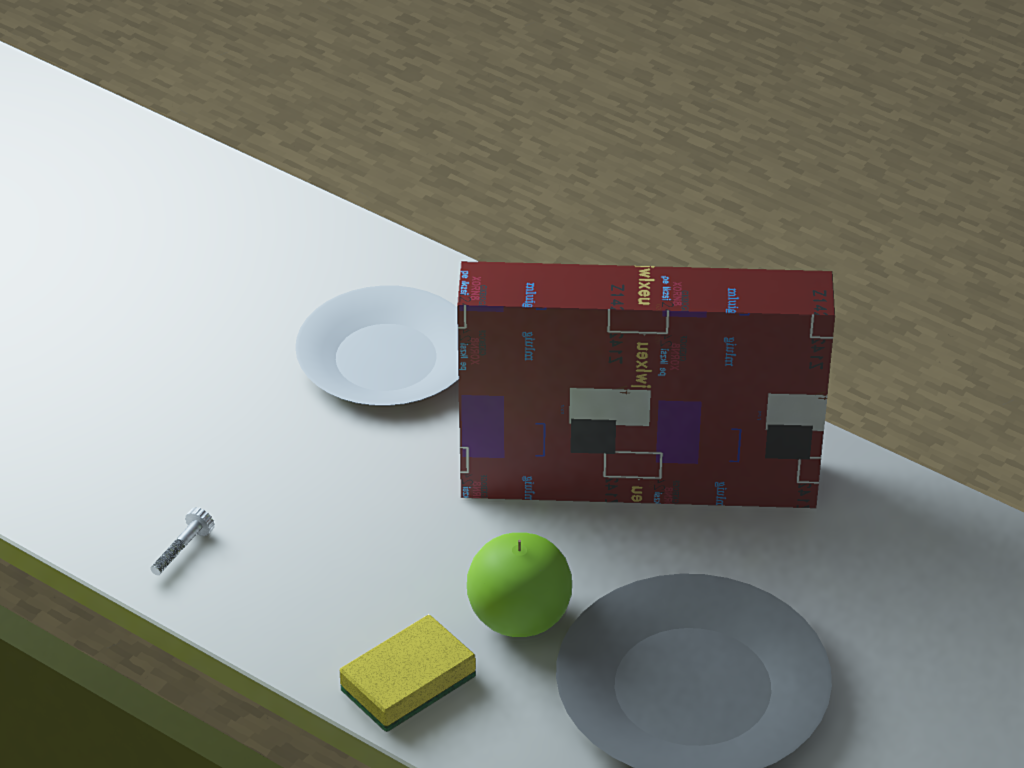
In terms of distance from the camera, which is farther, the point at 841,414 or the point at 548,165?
the point at 548,165

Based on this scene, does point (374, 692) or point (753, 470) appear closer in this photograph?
point (374, 692)

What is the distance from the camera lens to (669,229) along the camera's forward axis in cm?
383.6

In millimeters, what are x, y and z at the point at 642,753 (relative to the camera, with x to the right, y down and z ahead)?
(96, 273, 2121)

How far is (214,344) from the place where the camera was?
247.9 cm

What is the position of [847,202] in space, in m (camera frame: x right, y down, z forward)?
(0.453, -0.245, 3.878)

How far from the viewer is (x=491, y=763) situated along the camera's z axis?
2132 mm

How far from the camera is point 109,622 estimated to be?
3309 millimetres

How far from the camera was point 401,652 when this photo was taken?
2.181 meters

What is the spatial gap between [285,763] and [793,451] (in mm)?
1052

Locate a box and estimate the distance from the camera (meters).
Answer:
[643,383], 2.245 meters

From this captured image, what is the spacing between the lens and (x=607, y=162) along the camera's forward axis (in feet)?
12.938

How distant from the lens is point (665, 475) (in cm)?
231.1

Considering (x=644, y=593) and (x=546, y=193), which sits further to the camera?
(x=546, y=193)

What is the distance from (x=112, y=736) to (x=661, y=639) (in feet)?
2.117

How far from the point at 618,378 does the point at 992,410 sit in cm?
142.7

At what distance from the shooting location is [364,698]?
7.072ft

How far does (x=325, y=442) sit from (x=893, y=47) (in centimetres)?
196.4
